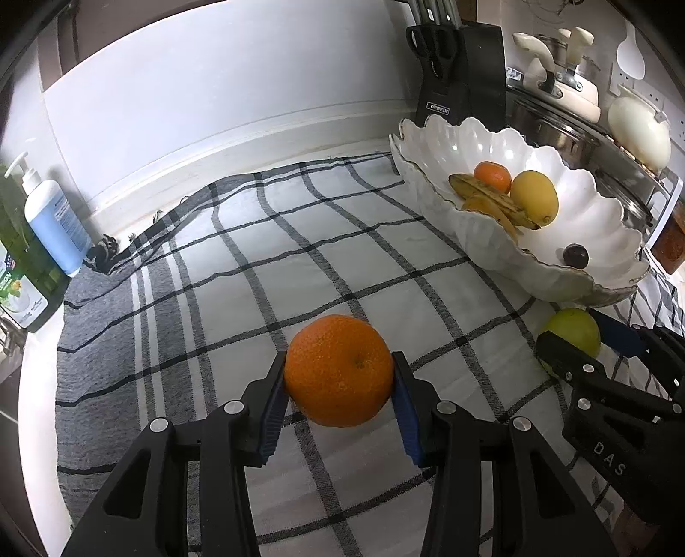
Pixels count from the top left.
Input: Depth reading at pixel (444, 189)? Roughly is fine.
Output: 244 millimetres
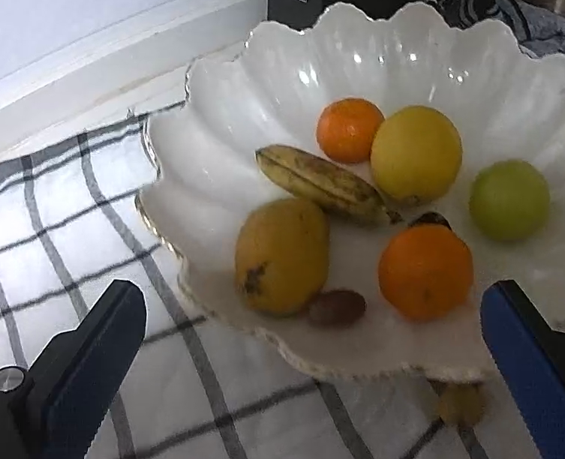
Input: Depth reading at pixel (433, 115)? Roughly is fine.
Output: 252 millimetres
